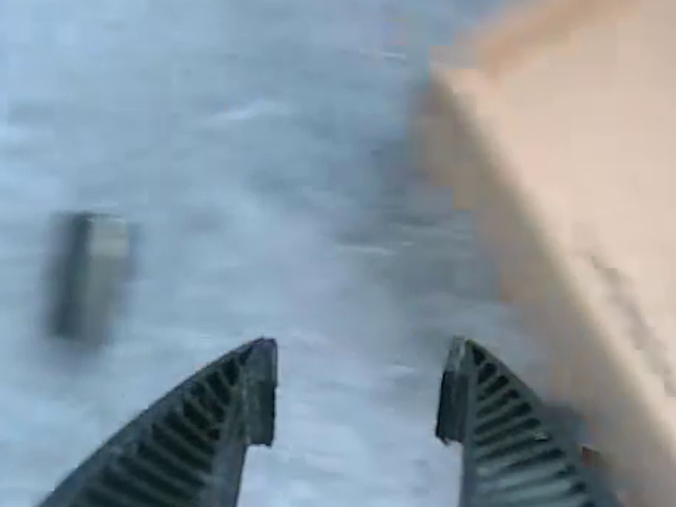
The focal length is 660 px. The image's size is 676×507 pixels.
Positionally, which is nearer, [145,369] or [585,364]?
[585,364]

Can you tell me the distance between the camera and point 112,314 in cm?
17.8

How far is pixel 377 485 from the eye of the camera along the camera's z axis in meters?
0.187

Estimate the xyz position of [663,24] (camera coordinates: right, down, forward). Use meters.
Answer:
(0.095, -0.067, 0.193)

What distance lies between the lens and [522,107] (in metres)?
0.189

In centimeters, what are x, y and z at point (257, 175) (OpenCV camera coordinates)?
(-2.3, -2.2, 18.7)

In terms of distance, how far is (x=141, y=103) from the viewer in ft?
0.609

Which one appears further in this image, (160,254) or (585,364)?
(160,254)

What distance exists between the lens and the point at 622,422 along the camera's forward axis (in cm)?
16.3

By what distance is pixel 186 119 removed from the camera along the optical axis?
18.6 centimetres

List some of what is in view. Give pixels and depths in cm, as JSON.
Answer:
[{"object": "box wall", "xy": [606, 161], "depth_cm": 19.1}, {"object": "sleeve", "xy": [88, 273], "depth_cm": 17.1}]

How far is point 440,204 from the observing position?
7.50 inches

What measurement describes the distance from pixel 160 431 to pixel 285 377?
0.090 metres

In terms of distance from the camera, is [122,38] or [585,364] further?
[122,38]

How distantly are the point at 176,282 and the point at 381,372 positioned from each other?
0.063 metres

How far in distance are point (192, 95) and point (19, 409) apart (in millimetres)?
99

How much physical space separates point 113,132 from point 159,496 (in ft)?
0.407

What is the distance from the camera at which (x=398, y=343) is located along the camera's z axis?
188 mm
